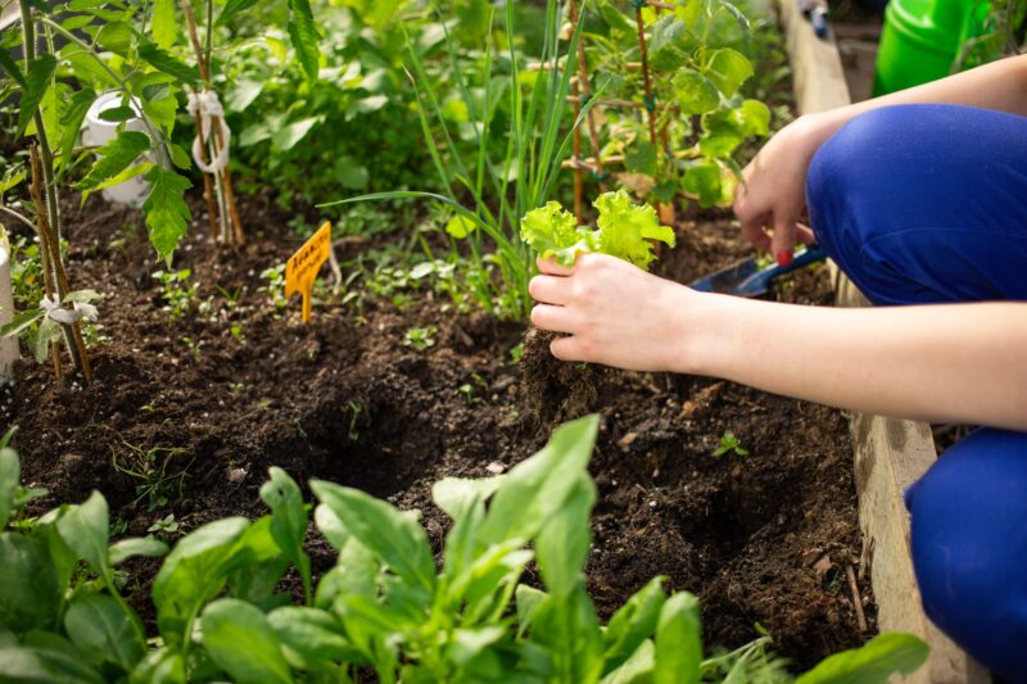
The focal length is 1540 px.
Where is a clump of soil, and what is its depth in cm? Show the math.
Location: (556, 383)
Edges: (524, 334), (578, 415)
Size in the image = sqrt((578 - 524)**2 + (415 - 334)**2) = 97 px
True size ~ 10.1 cm
Distance from the camera = focal length * true size / size in the image = 1540 * 10.1 / 97 = 160.4 cm
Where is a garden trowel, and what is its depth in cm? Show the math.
Location: (754, 275)
Edges: (693, 289), (826, 256)
Size in the image = sqrt((826 - 693)**2 + (289 - 256)**2) = 137 px
True size ~ 15.6 cm
Distance from the camera = focal length * true size / size in the image = 1540 * 15.6 / 137 = 175.4 cm
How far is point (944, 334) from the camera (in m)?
1.296
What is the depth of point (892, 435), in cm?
153.6
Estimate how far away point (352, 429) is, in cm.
168.9
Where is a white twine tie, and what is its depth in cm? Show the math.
Location: (207, 118)
Edges: (204, 90), (216, 173)
Size in the image = sqrt((216 - 204)**2 + (173 - 90)**2) = 84 px
True size ~ 9.7 cm
Distance from the camera = focal length * true size / size in the image = 1540 * 9.7 / 84 = 177.8 cm
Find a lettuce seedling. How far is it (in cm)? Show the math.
Location: (606, 239)
Edges: (521, 231), (673, 231)
Size in the image = 673 - 521 = 152 px
True size ~ 14.7 cm
Distance from the camera = focal length * true size / size in the image = 1540 * 14.7 / 152 = 148.9 cm
